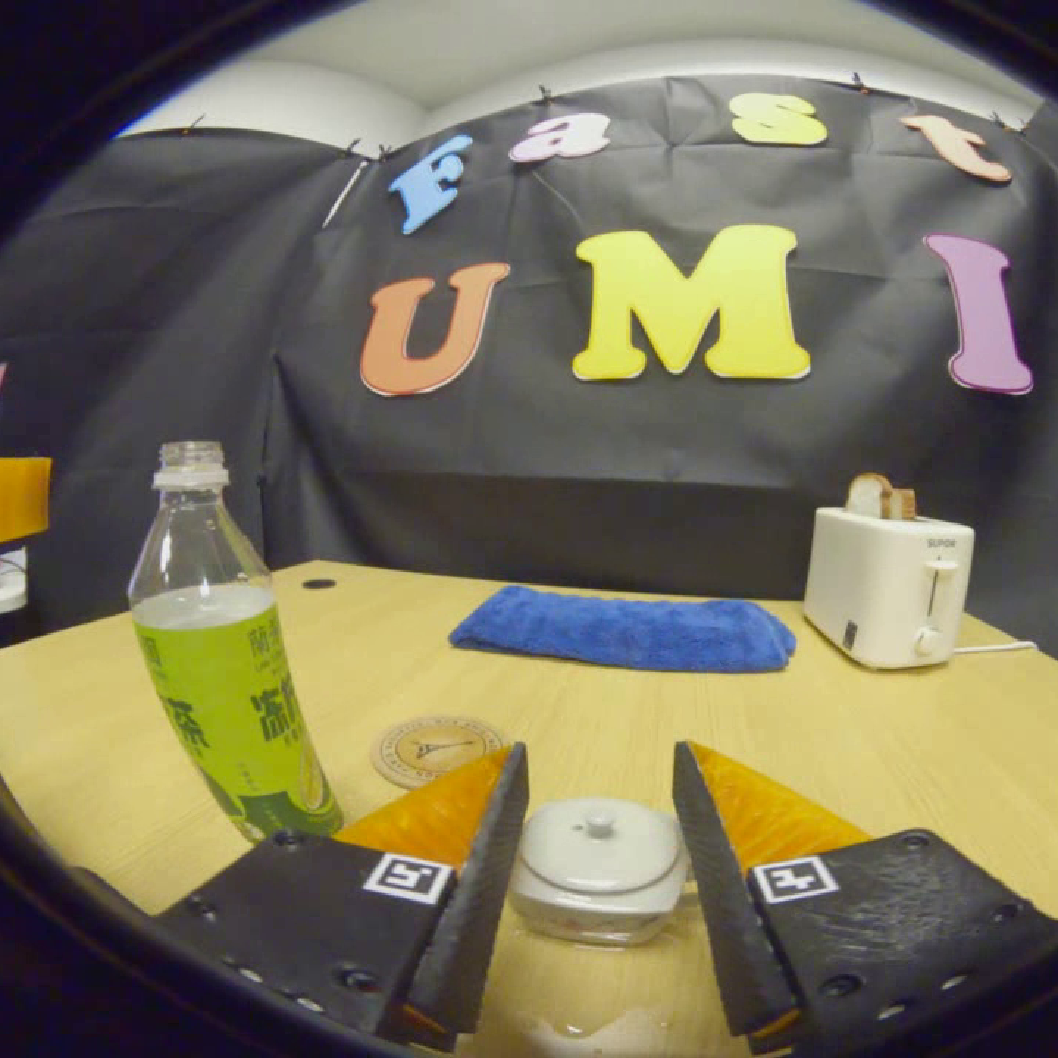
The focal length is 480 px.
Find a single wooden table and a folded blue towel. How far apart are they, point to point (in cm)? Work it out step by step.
Single wooden table: at (985, 750), depth ≈ 24.5 cm
Folded blue towel: at (625, 629), depth ≈ 53.2 cm
Difference across the image ≈ 26.5 cm
Depth difference = 53.2 - 24.5 = 28.7 cm
Total distance = √(difference across the image² + depth difference²) = √(26.5² + 28.7²) = 39.1 cm
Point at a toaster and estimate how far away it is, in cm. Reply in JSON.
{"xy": [889, 585], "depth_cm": 40.6}
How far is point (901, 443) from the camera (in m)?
0.564
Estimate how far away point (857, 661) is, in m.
0.444
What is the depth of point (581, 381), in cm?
71.1
